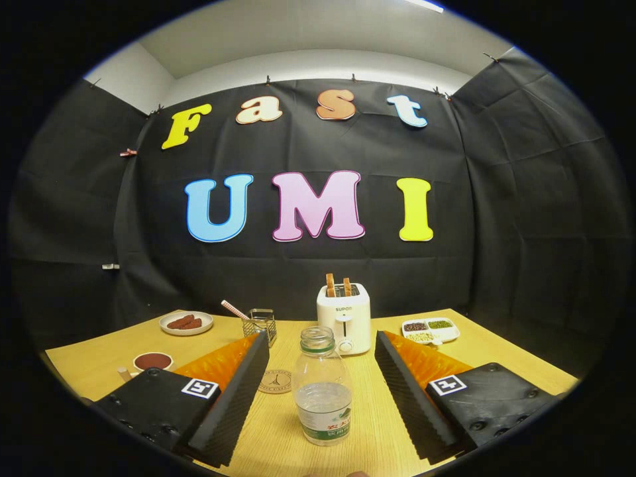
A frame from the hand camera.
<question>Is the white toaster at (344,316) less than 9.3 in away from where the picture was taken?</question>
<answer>No</answer>
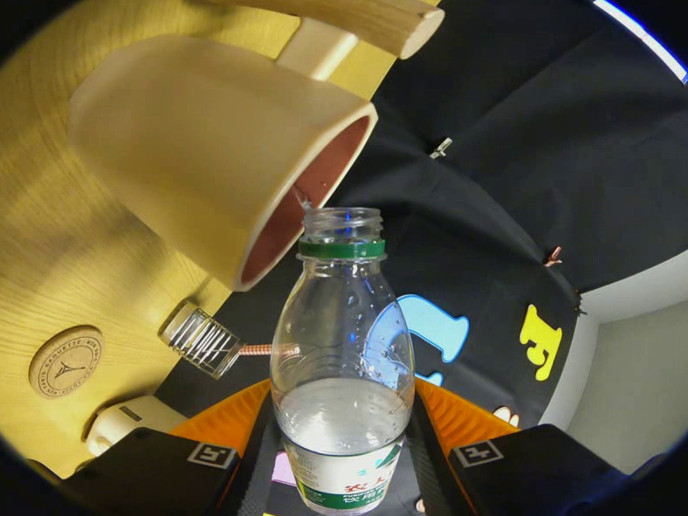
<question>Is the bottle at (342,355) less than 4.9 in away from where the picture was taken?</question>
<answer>Yes</answer>
